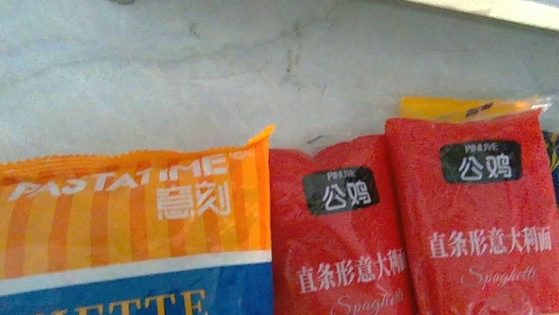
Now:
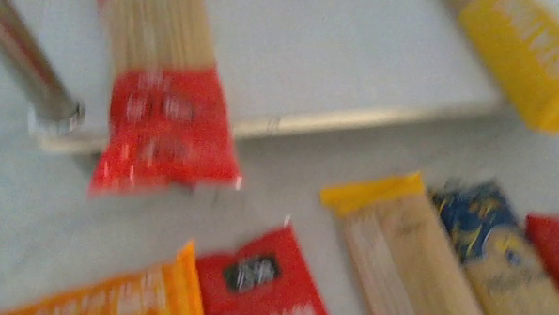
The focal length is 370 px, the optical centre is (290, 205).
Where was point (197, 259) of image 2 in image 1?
[270, 153]
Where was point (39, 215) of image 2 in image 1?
[23, 29]
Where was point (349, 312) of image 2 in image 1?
hidden
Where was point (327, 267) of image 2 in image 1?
hidden
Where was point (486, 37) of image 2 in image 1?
out of view
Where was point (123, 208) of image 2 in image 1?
[155, 51]
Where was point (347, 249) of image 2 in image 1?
hidden
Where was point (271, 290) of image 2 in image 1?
[362, 217]
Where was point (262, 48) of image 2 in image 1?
out of view
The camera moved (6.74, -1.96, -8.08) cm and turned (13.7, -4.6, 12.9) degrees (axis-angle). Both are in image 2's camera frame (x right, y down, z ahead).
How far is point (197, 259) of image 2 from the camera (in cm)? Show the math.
Same point in image 1: (270, 153)
Lens distortion: small
With the camera's turn undone = (270, 153) rotated by (-13.7, 4.6, -12.9) degrees = (299, 244)
Parallax in x = 299 − 197 = 102 px
Pixels from centre = 299 − 290 = 9 px
Depth = (focal length × move right − pixels from centre × move ahead) ÷ parallax = (370 × 6.74 − 9 × (-8.08)) ÷ 102 = (2493.8 − (-72.72)) ÷ 102 = 2566.52 ÷ 102 = 25.2 cm
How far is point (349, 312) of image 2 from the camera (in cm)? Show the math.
Same point in image 1: hidden, so can't triangulate
Depth ≈ 28.2 cm
